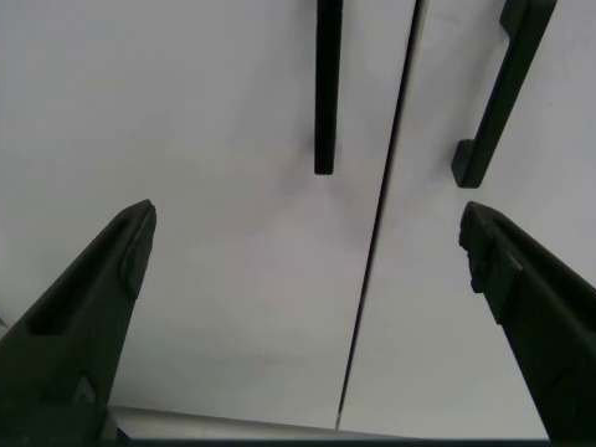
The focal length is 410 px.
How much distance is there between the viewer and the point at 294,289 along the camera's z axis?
14.04 inches

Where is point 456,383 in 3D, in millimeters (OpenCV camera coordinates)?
(171, 173, 445)

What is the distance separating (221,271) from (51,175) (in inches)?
5.85

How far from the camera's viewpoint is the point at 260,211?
0.969 feet

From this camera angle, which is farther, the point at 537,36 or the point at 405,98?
the point at 405,98

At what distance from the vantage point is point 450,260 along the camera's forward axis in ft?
1.026

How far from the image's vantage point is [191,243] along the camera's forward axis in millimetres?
326

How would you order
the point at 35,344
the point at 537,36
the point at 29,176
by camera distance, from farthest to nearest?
the point at 29,176 > the point at 537,36 > the point at 35,344

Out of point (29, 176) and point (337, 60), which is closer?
point (337, 60)

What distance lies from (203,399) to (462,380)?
0.332m

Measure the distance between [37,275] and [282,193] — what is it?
267 mm

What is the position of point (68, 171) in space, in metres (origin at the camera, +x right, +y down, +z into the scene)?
(-0.164, -0.037, 0.283)

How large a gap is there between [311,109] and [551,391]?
0.186 meters

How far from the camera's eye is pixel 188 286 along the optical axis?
36.8 cm

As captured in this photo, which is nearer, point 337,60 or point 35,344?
point 35,344

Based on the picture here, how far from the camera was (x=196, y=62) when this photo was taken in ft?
0.722

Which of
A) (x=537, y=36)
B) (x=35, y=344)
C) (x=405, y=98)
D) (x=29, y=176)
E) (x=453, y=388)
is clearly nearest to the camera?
(x=35, y=344)

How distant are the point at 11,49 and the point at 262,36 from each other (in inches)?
5.66

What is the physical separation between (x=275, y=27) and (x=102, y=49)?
0.317 feet

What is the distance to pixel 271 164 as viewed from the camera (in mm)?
265

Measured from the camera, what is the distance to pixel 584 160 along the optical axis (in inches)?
9.54

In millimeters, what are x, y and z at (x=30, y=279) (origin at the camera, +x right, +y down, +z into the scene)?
(-263, 56, 388)

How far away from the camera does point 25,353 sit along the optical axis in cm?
6.9
